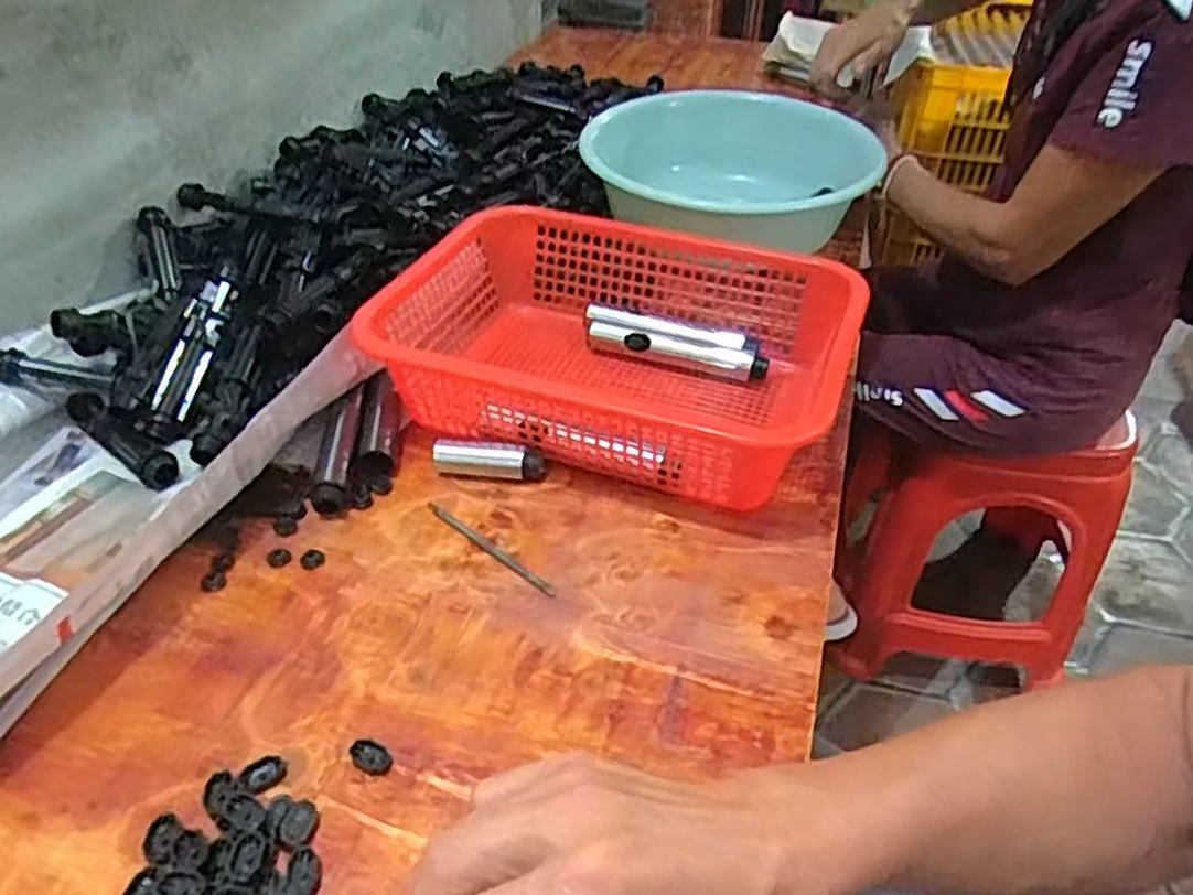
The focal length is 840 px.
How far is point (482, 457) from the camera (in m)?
0.591
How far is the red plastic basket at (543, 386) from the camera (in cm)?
64.7
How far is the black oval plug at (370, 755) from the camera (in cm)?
43.2
